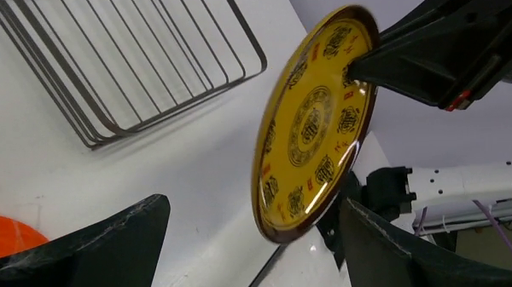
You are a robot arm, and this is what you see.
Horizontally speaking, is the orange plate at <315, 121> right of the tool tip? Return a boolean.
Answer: True
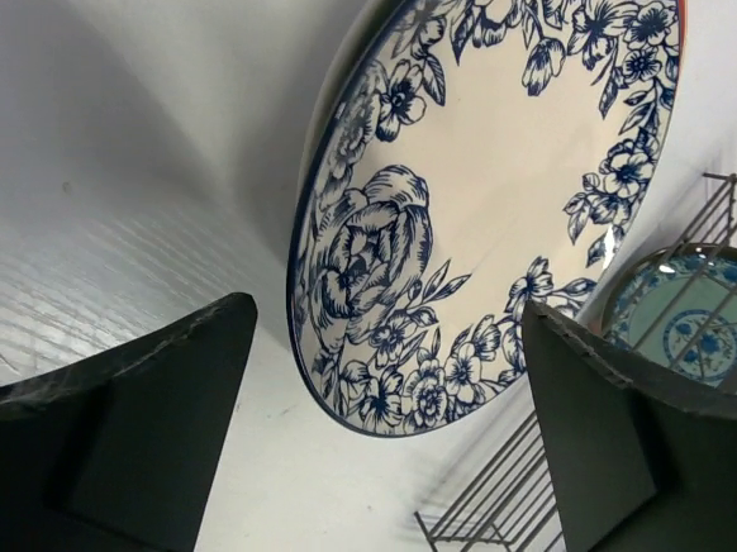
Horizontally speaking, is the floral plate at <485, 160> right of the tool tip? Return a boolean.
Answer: True
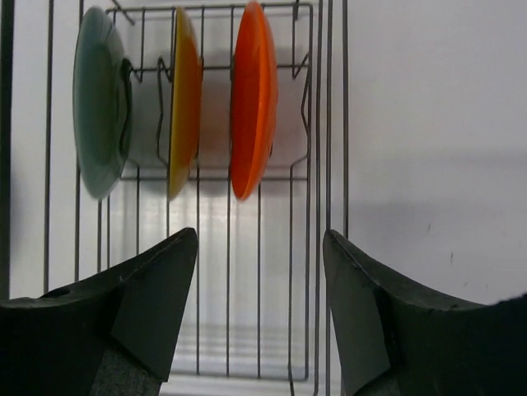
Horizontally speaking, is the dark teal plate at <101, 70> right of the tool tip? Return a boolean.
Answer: False
